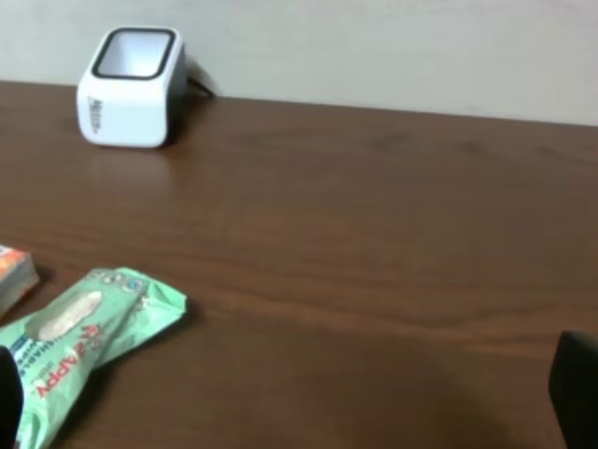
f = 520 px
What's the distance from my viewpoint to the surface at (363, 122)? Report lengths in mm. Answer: About 558 millimeters.
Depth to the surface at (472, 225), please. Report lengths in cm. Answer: Roughly 41.2 centimeters from the viewpoint.
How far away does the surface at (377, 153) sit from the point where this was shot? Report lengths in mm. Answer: It's 504 millimeters away.
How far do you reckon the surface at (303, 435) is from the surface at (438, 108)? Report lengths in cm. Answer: roughly 42.3 centimeters
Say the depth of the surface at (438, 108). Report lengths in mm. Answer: It's 580 millimeters away.
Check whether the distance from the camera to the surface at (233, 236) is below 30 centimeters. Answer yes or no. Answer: No.
